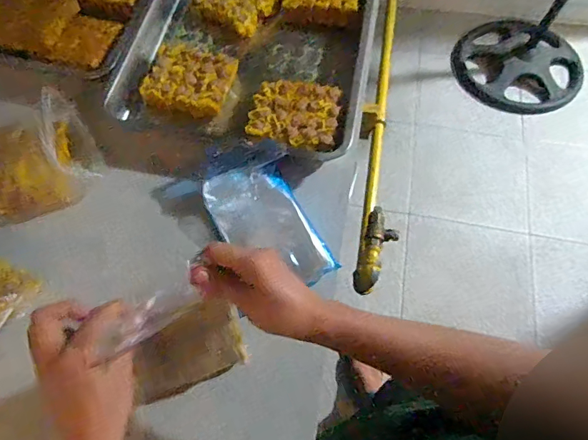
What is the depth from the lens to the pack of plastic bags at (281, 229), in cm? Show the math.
Edge pixels: (231, 169), (307, 285)
Real size across the line of sight ≈ 19.4 cm
Size in pixels = √((307 − 231)² + (285 − 169)²) = 139 px
Focal length ≈ 430 px
Depth = focal length × real size / size in pixels = 430 × 19.4 / 139 = 60.0 cm
